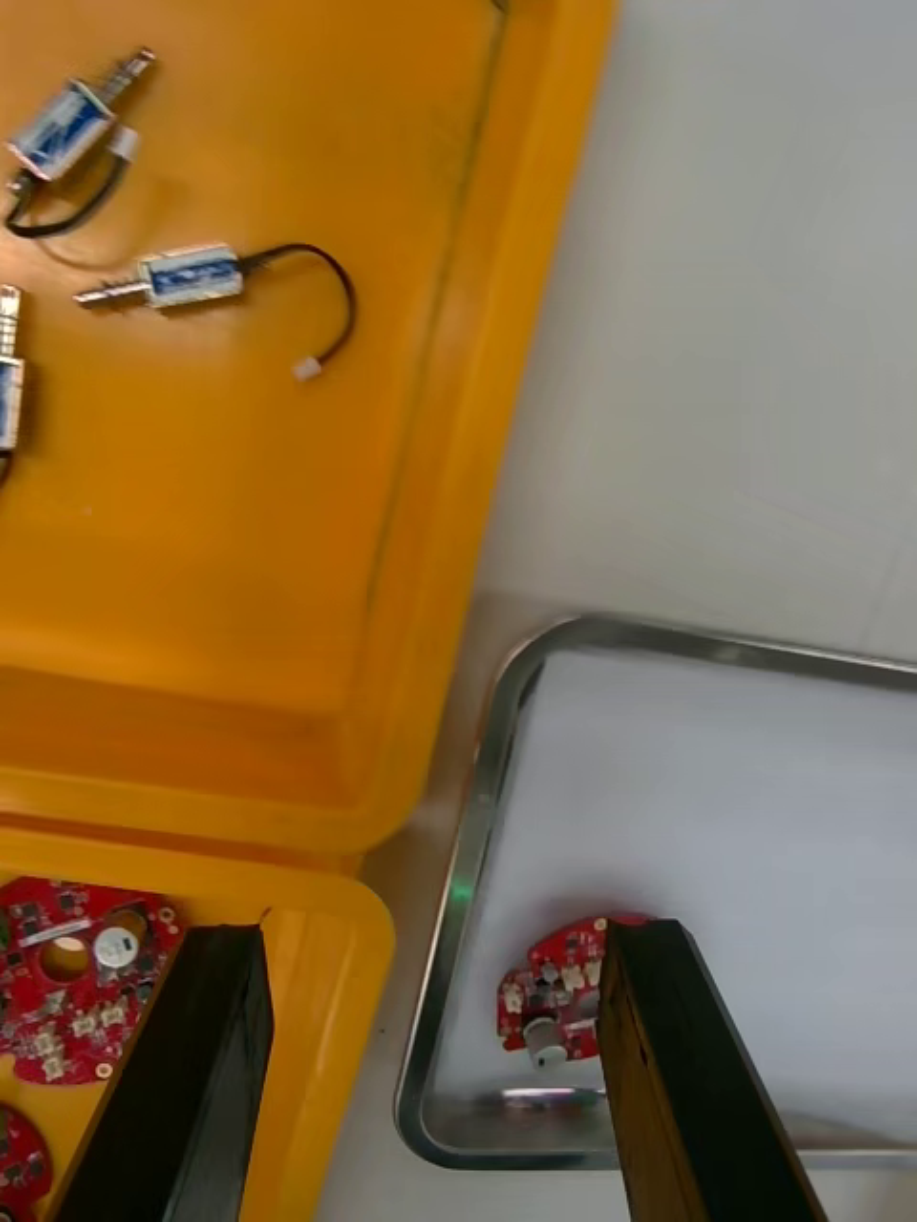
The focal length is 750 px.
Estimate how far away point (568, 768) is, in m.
0.320
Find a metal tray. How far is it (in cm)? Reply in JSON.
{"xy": [526, 1121], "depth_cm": 34.5}
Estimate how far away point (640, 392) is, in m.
0.290
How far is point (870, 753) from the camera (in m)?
0.346
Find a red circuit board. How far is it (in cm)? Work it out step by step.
Position in the image: (554, 1003)
Opposite edges: (533, 1060), (586, 919)
Size in pixels = √((586 - 533)² + (1060 - 919)²) = 151 px
Physical size ≈ 6.5 cm
Depth = focal length · physical size / size in pixels = 750 · 6.5 / 151 = 32.3 cm
